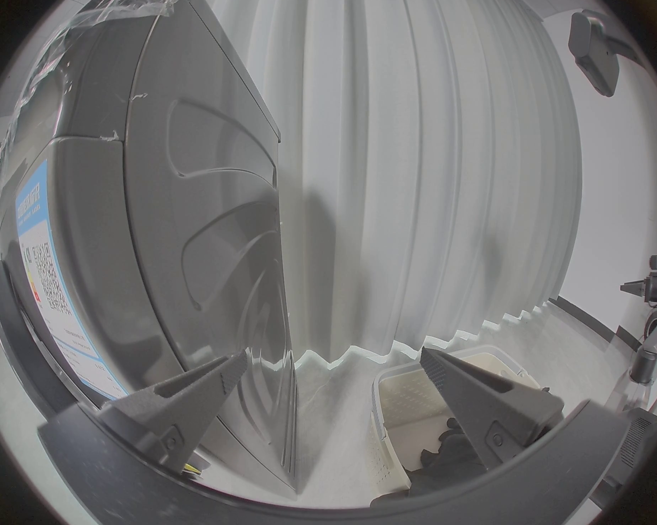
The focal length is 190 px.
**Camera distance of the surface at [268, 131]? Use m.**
0.254 metres or so.

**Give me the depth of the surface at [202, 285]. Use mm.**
The camera is 106 millimetres from the surface at [202, 285].

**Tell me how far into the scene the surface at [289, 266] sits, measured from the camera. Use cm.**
Roughly 60.3 centimetres.

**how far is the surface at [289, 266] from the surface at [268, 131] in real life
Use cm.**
Best guess: 41.9 centimetres.

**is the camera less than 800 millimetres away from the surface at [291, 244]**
Yep

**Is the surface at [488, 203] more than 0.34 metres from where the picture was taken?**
Yep

